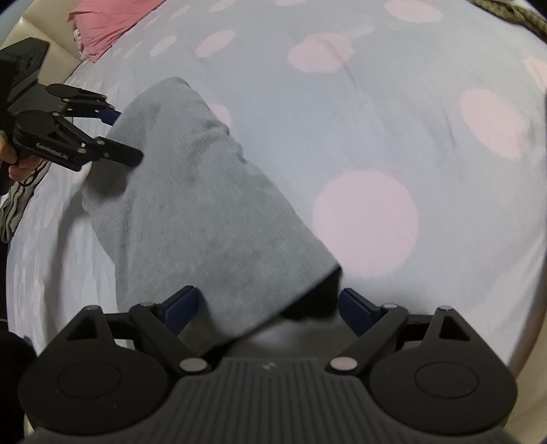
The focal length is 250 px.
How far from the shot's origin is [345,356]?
2.40 inches

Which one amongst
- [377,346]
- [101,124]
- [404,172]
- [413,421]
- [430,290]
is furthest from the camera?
[101,124]

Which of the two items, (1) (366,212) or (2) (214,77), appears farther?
(2) (214,77)

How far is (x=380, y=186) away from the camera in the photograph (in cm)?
15.5

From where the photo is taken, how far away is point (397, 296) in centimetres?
13.5

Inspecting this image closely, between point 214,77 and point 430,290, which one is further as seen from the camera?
point 214,77

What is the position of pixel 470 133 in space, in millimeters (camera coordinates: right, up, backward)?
(150, 73, -138)

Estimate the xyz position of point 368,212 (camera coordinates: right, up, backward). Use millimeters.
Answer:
(62, 11, -153)

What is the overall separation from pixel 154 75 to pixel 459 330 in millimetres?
472

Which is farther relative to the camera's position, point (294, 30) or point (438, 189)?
point (294, 30)

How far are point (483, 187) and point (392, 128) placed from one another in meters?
0.08

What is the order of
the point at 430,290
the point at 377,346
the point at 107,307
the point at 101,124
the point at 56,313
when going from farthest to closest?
the point at 101,124 → the point at 56,313 → the point at 107,307 → the point at 430,290 → the point at 377,346

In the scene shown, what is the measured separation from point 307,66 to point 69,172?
0.45m

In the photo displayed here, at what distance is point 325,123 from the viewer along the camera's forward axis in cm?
18.3

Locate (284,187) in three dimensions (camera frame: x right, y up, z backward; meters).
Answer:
(0.010, 0.030, -0.177)

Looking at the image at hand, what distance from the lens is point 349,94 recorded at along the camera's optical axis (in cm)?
18.2

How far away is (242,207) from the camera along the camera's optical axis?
0.16m

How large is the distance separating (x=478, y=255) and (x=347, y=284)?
0.294 feet

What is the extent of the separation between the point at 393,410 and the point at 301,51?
11.08 inches

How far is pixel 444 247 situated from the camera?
5.15 inches

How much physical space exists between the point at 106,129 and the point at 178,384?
44.0 cm

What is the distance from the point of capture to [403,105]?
162mm

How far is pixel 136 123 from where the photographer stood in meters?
0.21
